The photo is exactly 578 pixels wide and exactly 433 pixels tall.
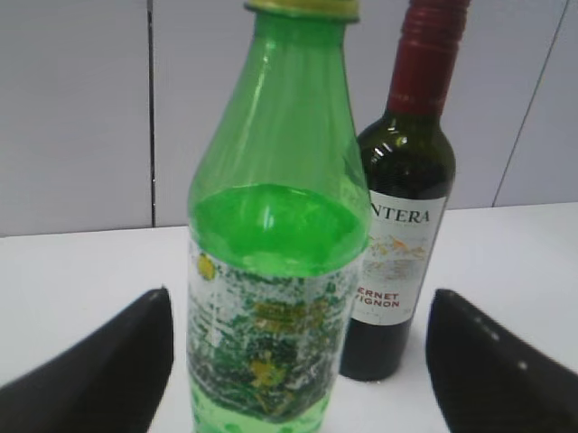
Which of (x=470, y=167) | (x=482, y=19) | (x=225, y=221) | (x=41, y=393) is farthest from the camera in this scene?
(x=470, y=167)

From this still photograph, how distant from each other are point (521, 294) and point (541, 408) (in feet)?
1.196

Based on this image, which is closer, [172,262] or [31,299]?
[31,299]

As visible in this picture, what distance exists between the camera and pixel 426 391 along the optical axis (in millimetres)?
280

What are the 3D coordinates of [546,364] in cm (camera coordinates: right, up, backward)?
(4.6, -2.9, -8.1)

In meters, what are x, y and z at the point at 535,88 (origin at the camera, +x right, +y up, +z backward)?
(0.271, 0.128, -0.499)

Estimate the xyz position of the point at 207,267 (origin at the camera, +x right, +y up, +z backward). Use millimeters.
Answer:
(-27, -20, -141)

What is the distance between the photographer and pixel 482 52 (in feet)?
1.488

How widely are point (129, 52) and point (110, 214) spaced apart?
0.482ft

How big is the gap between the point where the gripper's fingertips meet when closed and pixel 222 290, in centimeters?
3.2

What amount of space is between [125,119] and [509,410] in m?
0.365

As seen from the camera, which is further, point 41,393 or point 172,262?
point 172,262

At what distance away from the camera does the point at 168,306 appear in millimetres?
114

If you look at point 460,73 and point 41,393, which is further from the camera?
point 460,73

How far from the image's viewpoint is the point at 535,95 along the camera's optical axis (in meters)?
0.502

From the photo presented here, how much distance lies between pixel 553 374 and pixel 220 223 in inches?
3.61

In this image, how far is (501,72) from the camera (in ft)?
1.552

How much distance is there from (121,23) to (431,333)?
12.91 inches

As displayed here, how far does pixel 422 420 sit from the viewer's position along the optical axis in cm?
26.0

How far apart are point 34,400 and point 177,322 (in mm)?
246

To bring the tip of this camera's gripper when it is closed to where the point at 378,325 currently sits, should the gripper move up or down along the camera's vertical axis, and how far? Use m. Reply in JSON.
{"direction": "down", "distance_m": 0.039}

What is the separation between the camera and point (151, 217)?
0.424 m

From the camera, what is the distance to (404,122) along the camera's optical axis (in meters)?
0.226

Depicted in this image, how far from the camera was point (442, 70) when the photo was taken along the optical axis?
217mm

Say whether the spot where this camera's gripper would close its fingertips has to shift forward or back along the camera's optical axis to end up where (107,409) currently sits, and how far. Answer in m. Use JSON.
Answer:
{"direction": "back", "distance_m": 0.038}

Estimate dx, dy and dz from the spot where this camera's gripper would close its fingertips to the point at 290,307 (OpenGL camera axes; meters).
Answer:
(-0.003, 0.000, -0.019)

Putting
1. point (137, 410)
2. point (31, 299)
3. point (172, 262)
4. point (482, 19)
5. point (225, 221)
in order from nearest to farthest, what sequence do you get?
point (137, 410) → point (225, 221) → point (31, 299) → point (172, 262) → point (482, 19)
